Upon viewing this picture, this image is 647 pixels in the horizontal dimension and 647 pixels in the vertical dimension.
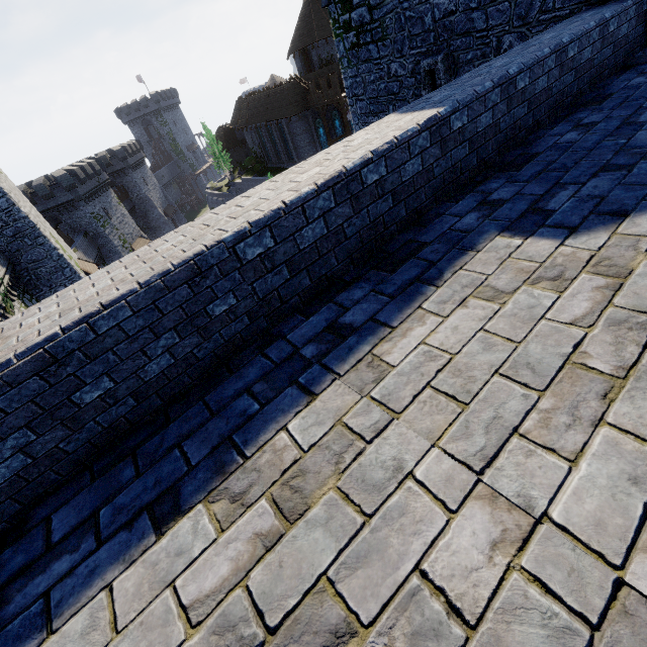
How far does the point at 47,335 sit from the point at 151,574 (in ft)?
5.35

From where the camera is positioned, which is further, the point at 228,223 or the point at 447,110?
the point at 447,110

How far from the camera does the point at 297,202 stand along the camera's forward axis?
2.92m

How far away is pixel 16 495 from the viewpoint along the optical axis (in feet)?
7.59

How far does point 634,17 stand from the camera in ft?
19.4

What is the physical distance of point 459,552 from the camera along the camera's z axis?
57.8 inches

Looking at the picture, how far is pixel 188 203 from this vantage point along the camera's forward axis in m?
77.7

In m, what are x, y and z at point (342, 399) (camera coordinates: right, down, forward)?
(0.13, 0.54, 2.31)

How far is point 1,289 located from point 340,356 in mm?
20932

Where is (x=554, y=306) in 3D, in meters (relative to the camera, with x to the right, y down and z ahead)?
(1.69, -0.12, 2.37)

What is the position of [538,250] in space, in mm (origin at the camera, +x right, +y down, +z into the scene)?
(1926, -657, 2900)

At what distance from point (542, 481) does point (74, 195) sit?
171 feet

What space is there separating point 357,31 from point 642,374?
12882 mm

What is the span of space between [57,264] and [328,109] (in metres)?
36.6

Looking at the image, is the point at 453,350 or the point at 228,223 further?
the point at 228,223

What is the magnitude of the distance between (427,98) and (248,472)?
16.7 ft

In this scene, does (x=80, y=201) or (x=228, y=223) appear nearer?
(x=228, y=223)

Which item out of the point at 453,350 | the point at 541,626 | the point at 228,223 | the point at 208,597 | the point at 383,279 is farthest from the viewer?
the point at 383,279

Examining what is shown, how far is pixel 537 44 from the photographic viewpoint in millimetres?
5051

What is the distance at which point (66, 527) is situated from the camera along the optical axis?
2.20 metres

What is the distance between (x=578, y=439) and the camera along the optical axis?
168cm

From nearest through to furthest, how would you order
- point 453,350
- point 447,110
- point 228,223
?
point 453,350, point 228,223, point 447,110

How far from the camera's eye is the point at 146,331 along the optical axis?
248 centimetres
